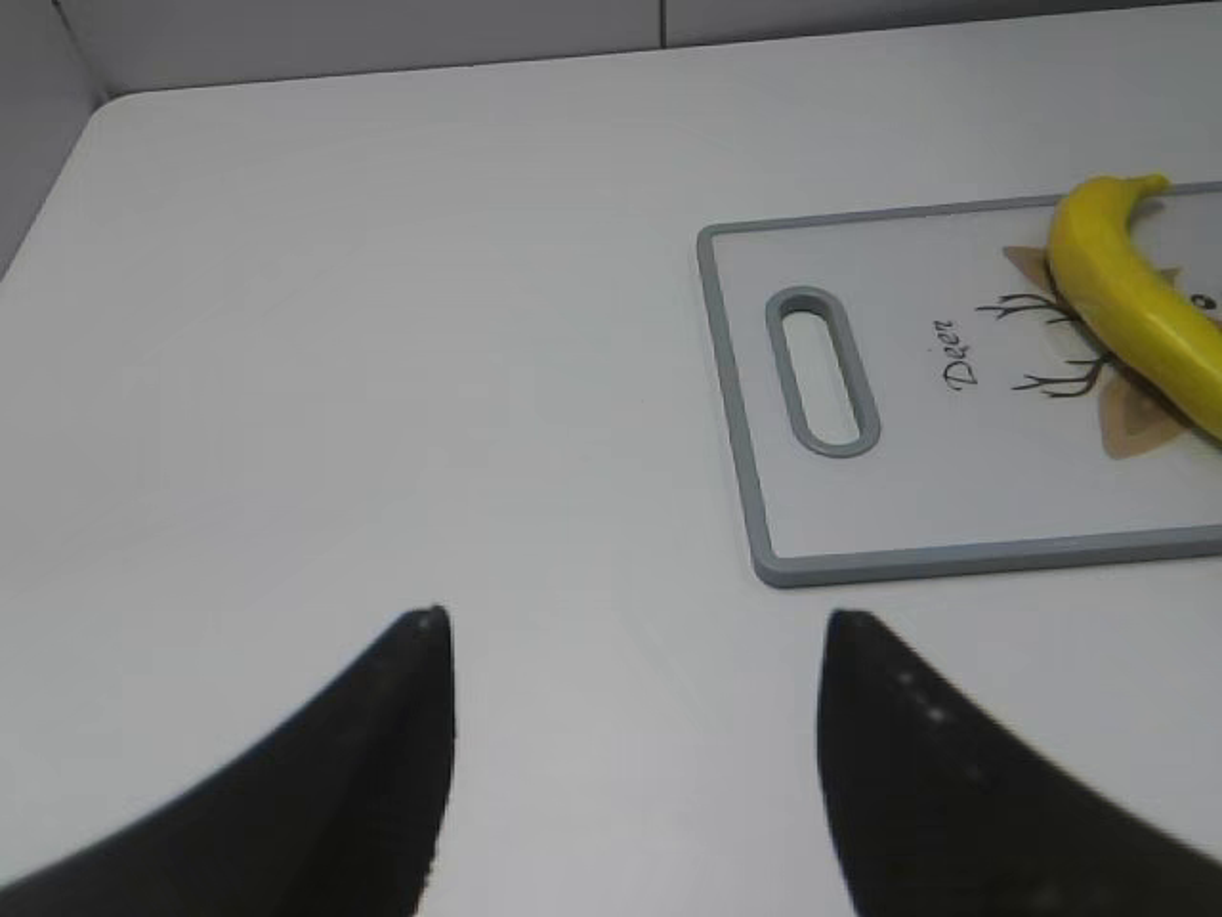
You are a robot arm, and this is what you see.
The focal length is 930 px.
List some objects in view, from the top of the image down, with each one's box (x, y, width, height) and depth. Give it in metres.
yellow banana: [1048, 174, 174, 265]; 0.420 m
white cutting board: [697, 183, 525, 403]; 0.407 m

